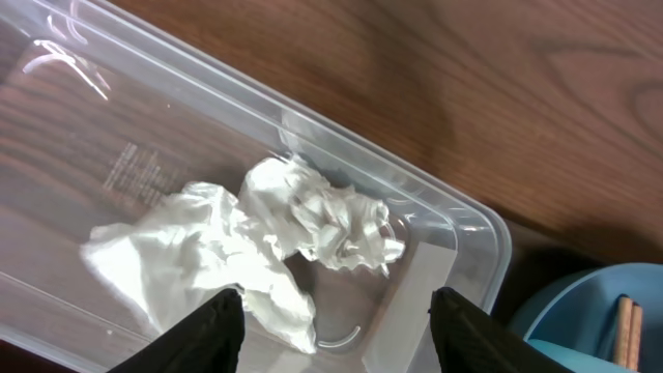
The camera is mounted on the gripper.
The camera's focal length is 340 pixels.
In this image, the light-blue cup at x=565, y=317 sits on the gripper's right.
For the fingertips to be even with the light-blue cup at x=565, y=317, the arm must advance eleven centimetres.
In end-effector coordinates, the vertical delta from the gripper's pointing axis to the light-blue cup at x=565, y=317 is thirteen centimetres down.
